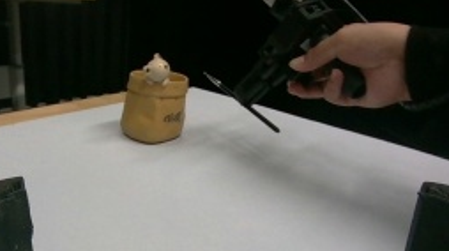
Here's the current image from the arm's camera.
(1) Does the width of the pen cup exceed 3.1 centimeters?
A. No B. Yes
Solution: B
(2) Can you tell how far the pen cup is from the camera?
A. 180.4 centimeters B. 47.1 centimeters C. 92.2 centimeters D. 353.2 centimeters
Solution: B
